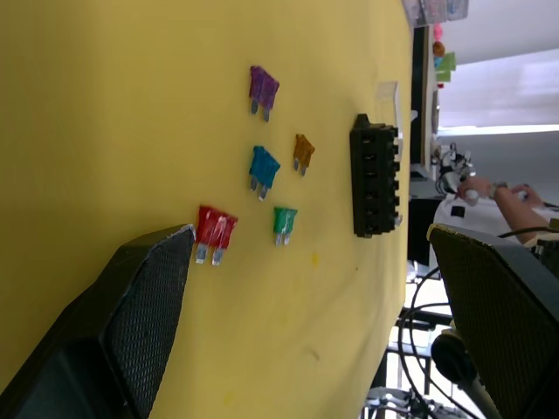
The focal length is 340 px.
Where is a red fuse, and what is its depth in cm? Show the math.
Pixel: (216, 224)
Edges: (212, 264), (218, 211)
Size in the image = √((218 - 212)² + (264 - 211)²) = 53 px
Actual size ≈ 1.8 cm
Depth = focal length × actual size / size in the image = 340 × 1.8 / 53 = 11.5 cm
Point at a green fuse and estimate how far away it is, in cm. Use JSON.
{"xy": [284, 214], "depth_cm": 16.2}
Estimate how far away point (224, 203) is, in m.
0.12
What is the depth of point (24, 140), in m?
0.06
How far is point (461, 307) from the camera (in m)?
0.08
